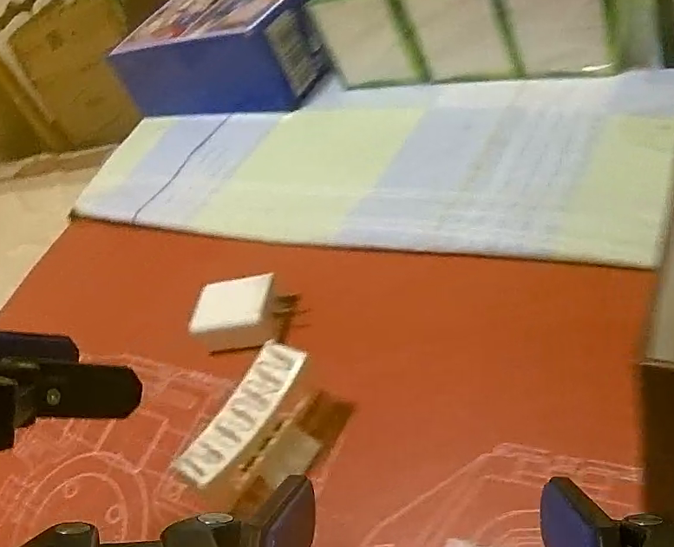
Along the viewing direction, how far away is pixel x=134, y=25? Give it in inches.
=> Roughly 48.0 in.
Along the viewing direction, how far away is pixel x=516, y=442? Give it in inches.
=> Roughly 11.4 in.
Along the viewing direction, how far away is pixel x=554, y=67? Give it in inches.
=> Roughly 18.7 in.
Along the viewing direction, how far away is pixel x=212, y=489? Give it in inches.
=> Roughly 11.3 in.
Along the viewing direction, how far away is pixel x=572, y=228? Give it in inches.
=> Roughly 14.4 in.
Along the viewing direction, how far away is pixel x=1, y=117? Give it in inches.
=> Roughly 61.2 in.
